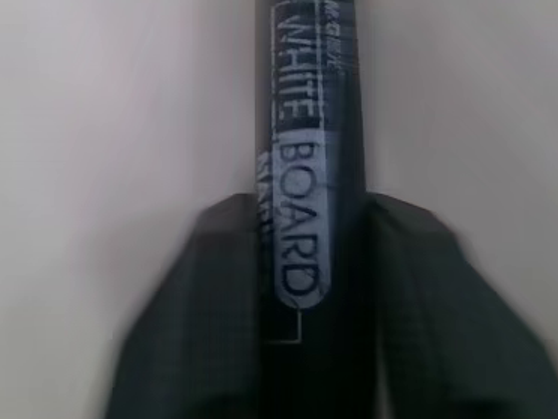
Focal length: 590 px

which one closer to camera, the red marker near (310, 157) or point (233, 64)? the red marker near (310, 157)
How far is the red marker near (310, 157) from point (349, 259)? 16 mm
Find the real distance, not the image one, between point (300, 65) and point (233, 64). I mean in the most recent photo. 23 mm
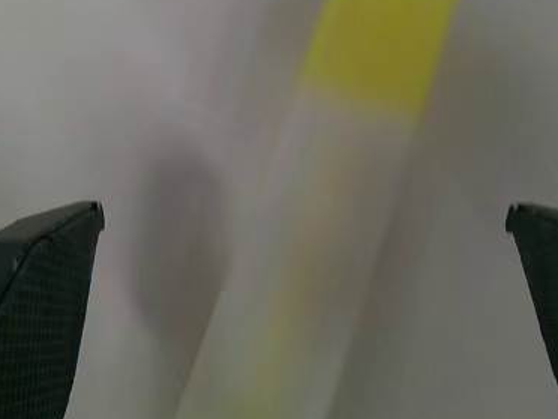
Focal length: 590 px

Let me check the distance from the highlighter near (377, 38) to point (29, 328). 74 mm
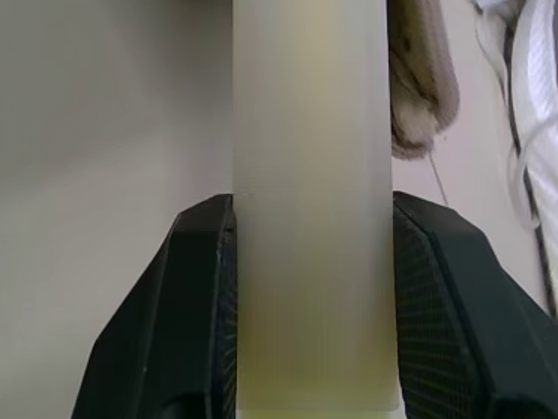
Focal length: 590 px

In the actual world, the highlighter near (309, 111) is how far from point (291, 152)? 7 mm
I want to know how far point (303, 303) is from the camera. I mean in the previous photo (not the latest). 98 mm
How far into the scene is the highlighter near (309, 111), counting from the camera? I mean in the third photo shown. 88 mm
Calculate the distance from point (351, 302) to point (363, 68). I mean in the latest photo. 34 mm
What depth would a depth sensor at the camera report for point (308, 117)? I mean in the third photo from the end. 88 mm
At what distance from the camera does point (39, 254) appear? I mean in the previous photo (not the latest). 73 mm
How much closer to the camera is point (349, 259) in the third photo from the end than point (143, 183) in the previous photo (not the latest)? 32 mm
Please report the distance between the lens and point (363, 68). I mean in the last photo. 89 mm
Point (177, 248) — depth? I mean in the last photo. 74 mm
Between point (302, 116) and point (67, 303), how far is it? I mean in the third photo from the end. 49 mm
